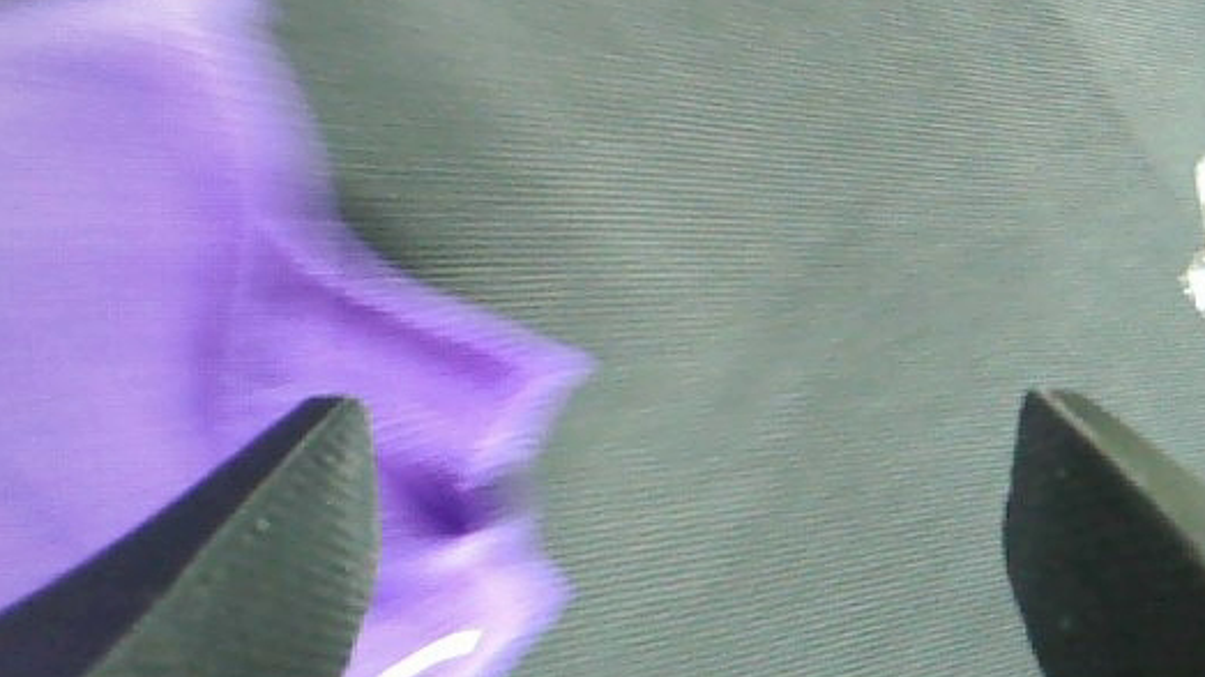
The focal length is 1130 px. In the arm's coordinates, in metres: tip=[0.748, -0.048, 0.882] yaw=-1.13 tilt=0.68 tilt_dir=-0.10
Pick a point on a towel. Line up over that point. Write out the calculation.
Towel: pixel (144, 277)
Spot straight below the gripper: (422, 444)
Gap right in the picture ≈ -0.058 m
Gap up in the picture ≈ 0.033 m
Picture right, in the arm's axes = (cos(yaw), sin(yaw)) = (cos(-1.13), sin(-1.13)) = (0.427, -0.904)
Picture up, in the arm's axes = (-sin(yaw), cos(yaw)) = (0.904, 0.427)
Move = gap right × picture right + gap up × picture up = -0.058 × (0.427, -0.904) + 0.033 × (0.904, 0.427) = (0.005, 0.067) m
New position = tip + move = (0.748, -0.048) + (0.005, 0.067) = (0.753, 0.019) m
Length of the move = √(0.005² + 0.067²) = 0.067 m
Already lined up (within 0.02 m)? 0.067 ≥ 0.02, so no
